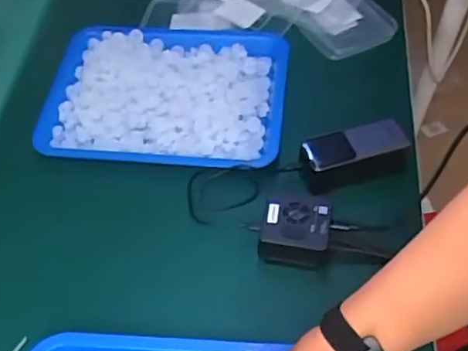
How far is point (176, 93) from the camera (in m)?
0.758
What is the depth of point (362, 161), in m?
0.682
